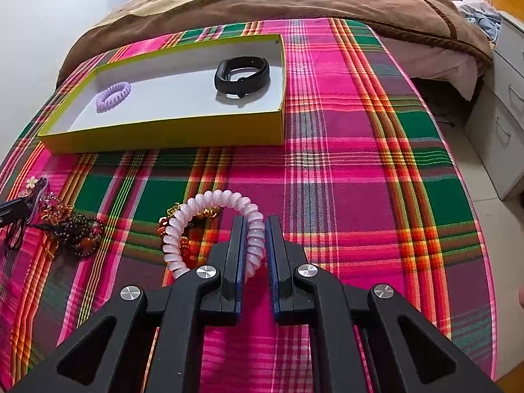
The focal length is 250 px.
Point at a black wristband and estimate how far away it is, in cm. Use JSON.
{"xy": [256, 81], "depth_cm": 22.7}
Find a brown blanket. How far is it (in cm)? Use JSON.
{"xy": [396, 4], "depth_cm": 60.1}
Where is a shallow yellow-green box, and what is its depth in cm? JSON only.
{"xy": [174, 107], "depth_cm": 24.0}
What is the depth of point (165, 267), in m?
0.137
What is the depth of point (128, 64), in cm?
29.7
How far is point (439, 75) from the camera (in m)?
0.617
